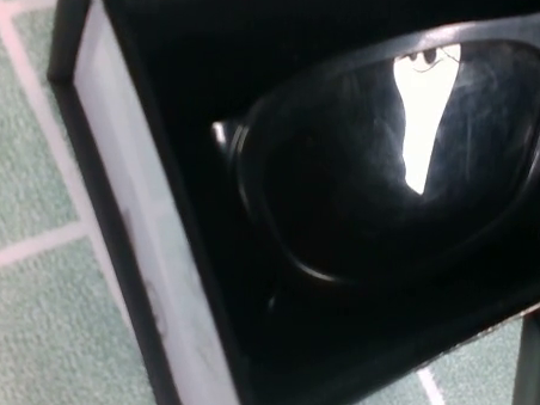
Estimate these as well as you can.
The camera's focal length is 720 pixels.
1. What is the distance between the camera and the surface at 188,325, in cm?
About 10.3 cm.
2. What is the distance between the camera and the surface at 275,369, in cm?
About 9.4 cm.
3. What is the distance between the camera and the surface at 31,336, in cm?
About 12.2 cm.
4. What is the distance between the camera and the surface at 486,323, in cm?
About 10.4 cm.
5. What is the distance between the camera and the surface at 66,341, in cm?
About 12.4 cm.
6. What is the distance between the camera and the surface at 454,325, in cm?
About 10.3 cm.
